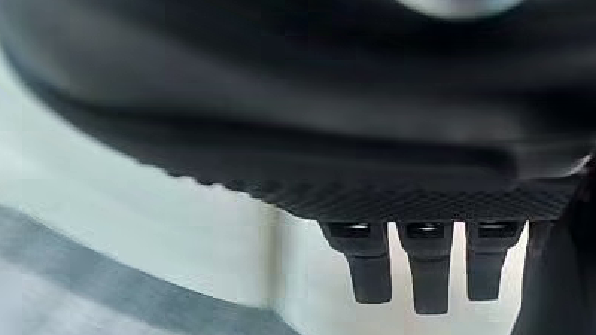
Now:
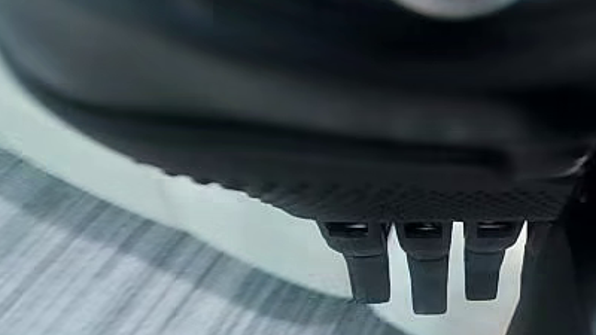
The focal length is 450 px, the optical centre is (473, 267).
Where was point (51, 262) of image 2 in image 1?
out of view
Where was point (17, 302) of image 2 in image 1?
out of view
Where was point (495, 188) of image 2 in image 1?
on the gripper
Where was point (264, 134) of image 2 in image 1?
on the gripper
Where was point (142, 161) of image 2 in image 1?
on the gripper
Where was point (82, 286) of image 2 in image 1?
out of view
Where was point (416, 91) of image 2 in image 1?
on the gripper
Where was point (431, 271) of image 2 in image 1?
on the gripper
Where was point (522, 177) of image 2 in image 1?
on the gripper
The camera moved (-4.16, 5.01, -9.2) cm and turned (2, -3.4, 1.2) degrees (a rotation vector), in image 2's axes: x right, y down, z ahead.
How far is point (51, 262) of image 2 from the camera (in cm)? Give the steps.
Same point in image 1: out of view, so can't triangulate
Depth by eye ≈ 54.7 cm
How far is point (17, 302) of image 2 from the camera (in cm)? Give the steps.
Same point in image 1: out of view, so can't triangulate
Depth by eye ≈ 52.1 cm
